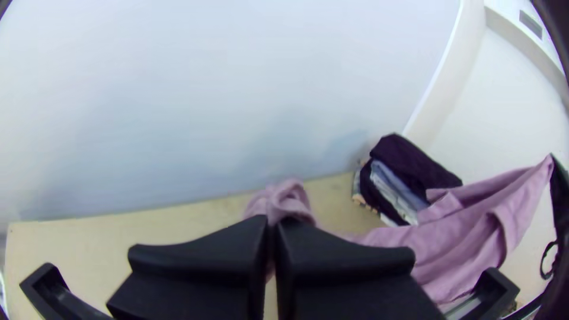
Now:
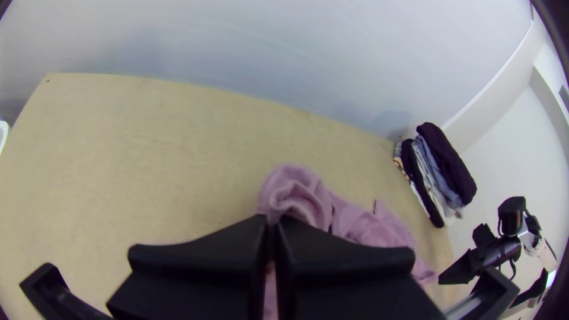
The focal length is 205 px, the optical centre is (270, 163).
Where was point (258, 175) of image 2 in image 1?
hidden
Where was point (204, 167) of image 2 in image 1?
hidden
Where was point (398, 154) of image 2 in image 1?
[357, 190]
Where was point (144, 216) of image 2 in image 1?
out of view
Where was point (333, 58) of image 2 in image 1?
[236, 126]
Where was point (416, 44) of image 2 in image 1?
[337, 56]
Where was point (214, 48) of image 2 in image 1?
[114, 169]
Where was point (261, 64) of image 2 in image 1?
[164, 165]
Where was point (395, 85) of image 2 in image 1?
[331, 112]
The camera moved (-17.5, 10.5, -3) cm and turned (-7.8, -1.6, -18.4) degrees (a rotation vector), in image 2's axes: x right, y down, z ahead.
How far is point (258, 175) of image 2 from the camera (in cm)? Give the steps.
Match in image 1: hidden, so can't triangulate
Estimated depth ≈ 30.1 cm
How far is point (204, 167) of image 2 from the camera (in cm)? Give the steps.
Match in image 1: hidden, so can't triangulate
Estimated depth ≈ 26.7 cm
